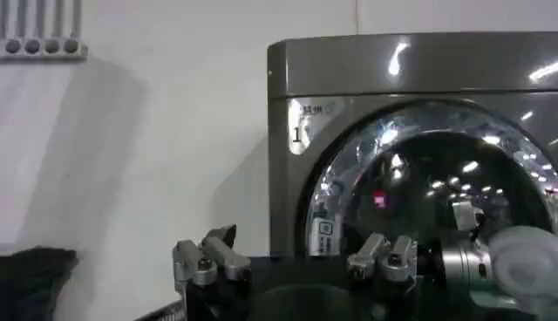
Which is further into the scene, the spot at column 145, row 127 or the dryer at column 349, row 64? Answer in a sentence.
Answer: In terms of distance to the camera, between the spot at column 145, row 127 and the dryer at column 349, row 64 the larger belongs to the spot at column 145, row 127.
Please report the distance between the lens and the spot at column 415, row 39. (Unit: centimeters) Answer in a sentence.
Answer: Judging by eye, the spot at column 415, row 39 is 23.0 cm from the camera.
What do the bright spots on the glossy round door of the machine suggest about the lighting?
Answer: They look like reflections of several bright lights in the room.
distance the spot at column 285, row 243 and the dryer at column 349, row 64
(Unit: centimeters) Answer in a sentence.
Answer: Going straight from the spot at column 285, row 243 to the dryer at column 349, row 64 covers 14.7 cm.
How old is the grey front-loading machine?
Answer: The photo can't show how old the machine is, so I can't tell.
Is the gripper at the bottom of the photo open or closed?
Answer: Open
